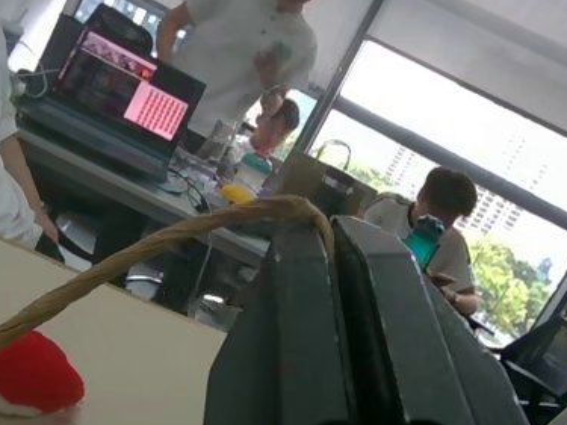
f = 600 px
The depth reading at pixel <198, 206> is 125.5 cm.
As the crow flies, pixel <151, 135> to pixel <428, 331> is 138.1 cm.
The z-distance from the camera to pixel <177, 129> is 140.5 cm.
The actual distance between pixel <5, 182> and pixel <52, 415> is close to 66.2 cm.
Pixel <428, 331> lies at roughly 6.6 cm from the camera.
